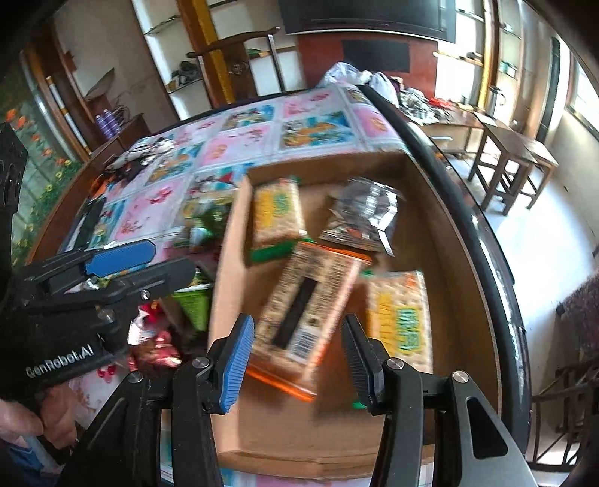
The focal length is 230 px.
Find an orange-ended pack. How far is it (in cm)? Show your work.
Pixel: (307, 318)
Edges: (266, 303), (334, 329)
Span in the image = sqrt((334 - 266)^2 + (329 - 303)^2) = 73 px
True span: about 5.7 cm
Distance from the camera = focal length * true span / span in the image = 230 * 5.7 / 73 = 18.0 cm
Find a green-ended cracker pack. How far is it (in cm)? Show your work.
Pixel: (277, 221)
Edges: (254, 223), (302, 213)
Span in the image = sqrt((302 - 254)^2 + (223 - 213)^2) = 49 px
True span: about 5.1 cm
Distance from the camera = focal length * true span / span in the image = 230 * 5.1 / 49 = 23.9 cm
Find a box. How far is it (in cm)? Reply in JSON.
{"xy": [442, 239], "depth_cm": 18.7}
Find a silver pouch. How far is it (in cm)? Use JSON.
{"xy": [363, 217], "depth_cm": 20.3}
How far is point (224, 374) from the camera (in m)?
0.071
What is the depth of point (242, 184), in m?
0.256
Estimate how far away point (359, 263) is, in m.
0.184
